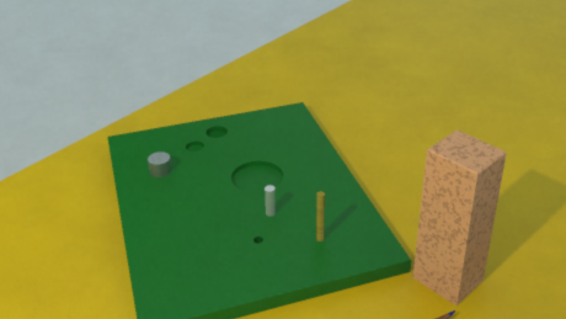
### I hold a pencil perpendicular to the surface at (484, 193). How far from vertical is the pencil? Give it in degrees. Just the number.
90

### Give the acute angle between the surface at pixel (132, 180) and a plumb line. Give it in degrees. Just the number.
90

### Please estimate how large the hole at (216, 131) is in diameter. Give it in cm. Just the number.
2

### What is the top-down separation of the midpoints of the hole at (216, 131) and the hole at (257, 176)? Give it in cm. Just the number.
7

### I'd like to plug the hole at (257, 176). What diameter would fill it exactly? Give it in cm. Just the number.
4

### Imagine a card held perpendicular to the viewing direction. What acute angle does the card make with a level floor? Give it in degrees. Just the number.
55

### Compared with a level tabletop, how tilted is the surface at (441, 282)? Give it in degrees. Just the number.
90

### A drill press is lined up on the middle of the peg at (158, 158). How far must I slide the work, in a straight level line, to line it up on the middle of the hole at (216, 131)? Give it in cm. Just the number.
7

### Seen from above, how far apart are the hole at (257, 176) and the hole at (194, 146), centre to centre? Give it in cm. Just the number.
7

